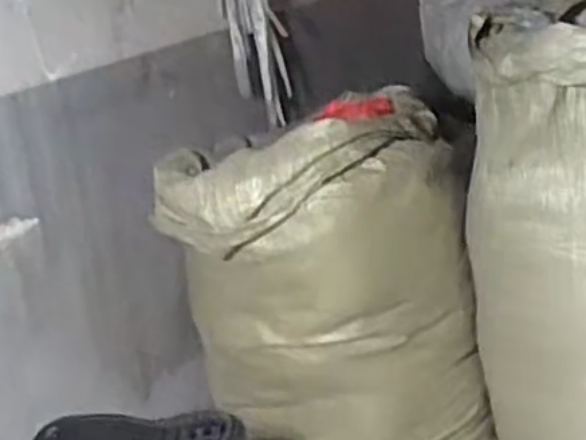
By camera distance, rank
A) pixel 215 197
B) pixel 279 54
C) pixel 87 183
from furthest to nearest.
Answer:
pixel 279 54
pixel 87 183
pixel 215 197

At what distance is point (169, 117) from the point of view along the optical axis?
1.34 m

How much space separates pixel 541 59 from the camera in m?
1.01

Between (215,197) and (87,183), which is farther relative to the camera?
(87,183)

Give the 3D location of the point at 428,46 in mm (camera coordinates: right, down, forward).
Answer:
(395, -508, 2438)

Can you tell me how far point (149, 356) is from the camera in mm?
1348

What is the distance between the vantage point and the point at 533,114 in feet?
3.50

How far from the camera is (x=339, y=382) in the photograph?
1222 millimetres

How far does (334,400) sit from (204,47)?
1.972 feet

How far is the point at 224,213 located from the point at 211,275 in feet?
0.55

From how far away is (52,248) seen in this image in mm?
1145

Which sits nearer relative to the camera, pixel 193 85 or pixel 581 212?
pixel 581 212

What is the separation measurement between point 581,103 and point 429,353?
1.431 feet

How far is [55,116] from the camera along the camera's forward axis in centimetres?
111.7

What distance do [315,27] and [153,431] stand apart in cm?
104.8

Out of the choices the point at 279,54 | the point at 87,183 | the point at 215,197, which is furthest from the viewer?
the point at 279,54

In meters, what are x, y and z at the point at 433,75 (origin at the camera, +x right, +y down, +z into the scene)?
(0.405, -0.415, 2.407)

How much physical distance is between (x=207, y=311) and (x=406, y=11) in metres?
1.31

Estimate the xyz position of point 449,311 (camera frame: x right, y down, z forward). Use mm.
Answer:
(231, 134, 1254)

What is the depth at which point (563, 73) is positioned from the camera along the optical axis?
1000mm

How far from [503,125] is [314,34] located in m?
0.74

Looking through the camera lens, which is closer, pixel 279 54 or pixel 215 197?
pixel 215 197

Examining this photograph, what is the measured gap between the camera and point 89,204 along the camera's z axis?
3.932ft
